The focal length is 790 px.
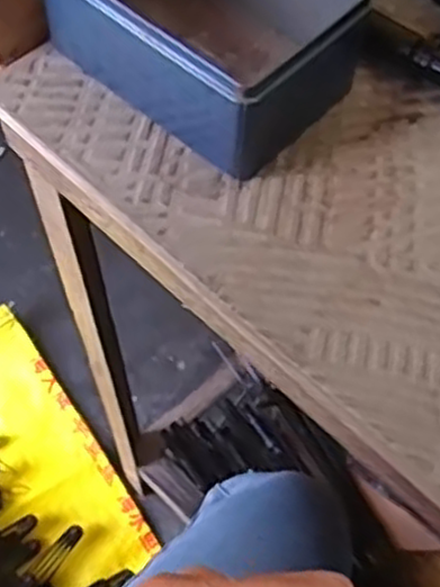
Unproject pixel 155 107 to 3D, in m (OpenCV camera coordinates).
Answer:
(-0.034, -0.099, 0.420)

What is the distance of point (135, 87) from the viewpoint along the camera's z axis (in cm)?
42.7

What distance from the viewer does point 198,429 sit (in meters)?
1.019

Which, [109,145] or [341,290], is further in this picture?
[109,145]

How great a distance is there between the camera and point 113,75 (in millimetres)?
433

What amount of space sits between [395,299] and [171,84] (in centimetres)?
17.1

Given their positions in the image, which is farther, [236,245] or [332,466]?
[332,466]

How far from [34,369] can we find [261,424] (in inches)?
14.39

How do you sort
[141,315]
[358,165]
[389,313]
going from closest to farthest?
[389,313]
[358,165]
[141,315]

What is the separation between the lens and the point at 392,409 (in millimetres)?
335

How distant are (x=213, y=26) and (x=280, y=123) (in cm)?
8.8

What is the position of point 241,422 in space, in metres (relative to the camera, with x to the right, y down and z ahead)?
(0.028, 0.169, 1.033)

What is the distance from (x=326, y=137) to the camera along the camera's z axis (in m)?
0.412

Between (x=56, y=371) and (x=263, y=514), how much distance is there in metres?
0.711

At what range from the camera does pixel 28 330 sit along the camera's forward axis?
1197 mm

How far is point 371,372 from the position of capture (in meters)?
0.344

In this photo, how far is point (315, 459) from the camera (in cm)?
105.3

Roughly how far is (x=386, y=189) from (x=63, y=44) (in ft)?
0.652

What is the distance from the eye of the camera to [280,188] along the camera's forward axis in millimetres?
394

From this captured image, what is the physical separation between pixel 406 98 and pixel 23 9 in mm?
212

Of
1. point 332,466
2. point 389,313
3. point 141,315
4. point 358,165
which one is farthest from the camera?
point 141,315

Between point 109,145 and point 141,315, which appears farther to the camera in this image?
point 141,315

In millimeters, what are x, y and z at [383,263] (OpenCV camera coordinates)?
(76, -14, 371)
